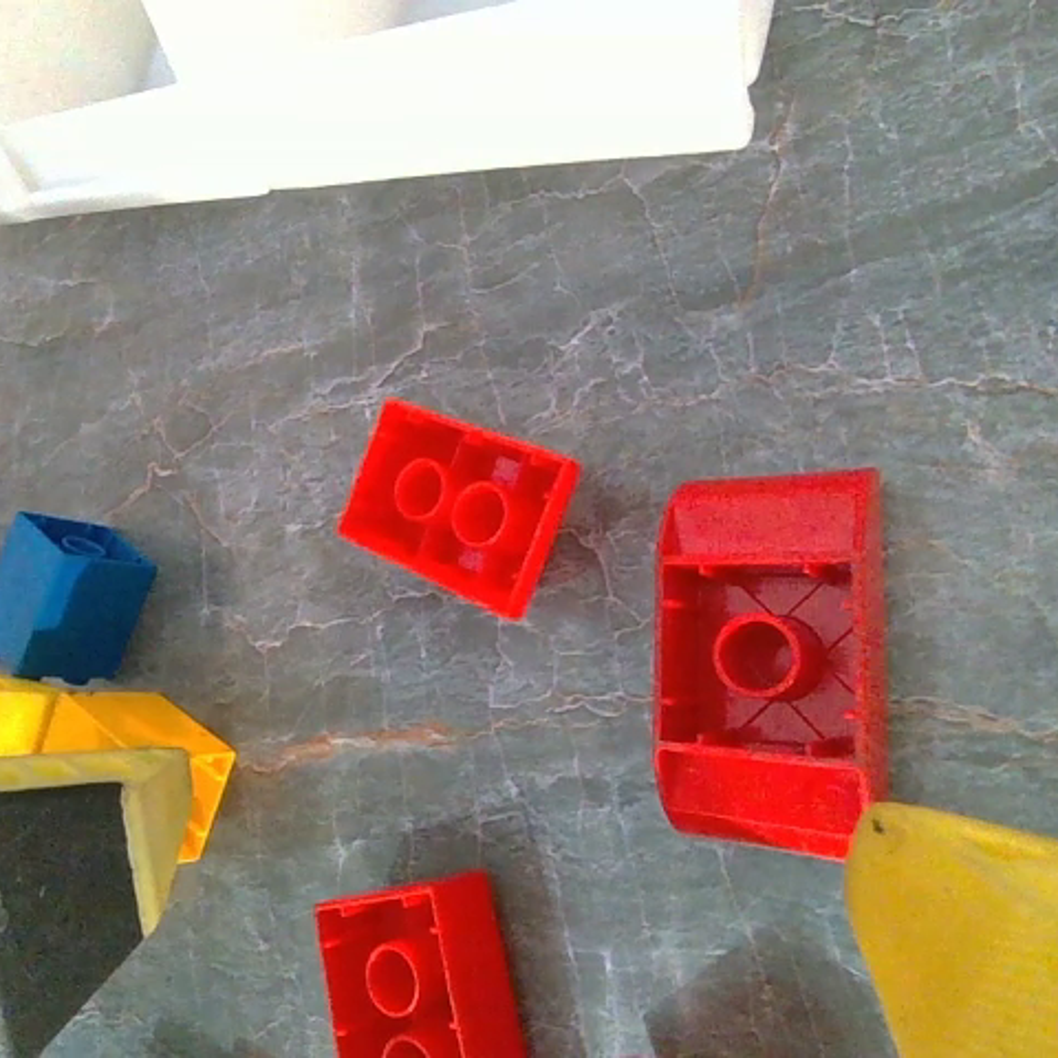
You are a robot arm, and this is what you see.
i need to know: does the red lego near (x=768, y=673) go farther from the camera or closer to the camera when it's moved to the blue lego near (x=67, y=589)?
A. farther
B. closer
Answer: A
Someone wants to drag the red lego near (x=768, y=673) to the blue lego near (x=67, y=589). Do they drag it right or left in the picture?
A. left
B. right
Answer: A
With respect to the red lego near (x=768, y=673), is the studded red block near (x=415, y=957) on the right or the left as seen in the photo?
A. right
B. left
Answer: B
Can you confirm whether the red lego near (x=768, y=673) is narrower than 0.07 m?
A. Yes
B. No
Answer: A
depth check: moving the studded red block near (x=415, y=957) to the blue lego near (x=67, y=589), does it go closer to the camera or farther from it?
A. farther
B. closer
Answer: A
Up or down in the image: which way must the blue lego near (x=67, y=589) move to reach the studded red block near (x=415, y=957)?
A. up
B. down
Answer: B
